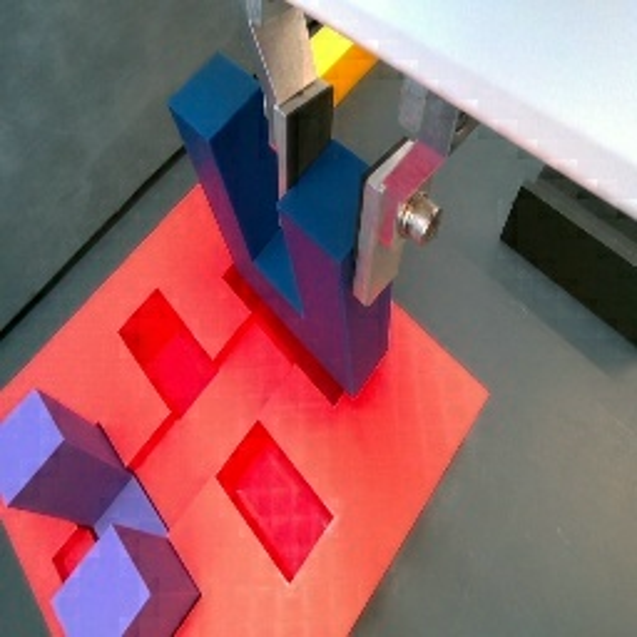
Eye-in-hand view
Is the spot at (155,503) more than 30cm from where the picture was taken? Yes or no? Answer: no
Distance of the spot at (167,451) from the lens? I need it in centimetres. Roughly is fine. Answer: Close to 24cm.
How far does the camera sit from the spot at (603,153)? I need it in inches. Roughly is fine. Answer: Around 2in.
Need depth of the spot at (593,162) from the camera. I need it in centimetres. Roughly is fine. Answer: About 6cm from the camera.
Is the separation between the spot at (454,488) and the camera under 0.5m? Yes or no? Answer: yes
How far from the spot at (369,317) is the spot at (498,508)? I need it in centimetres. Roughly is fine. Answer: 15cm
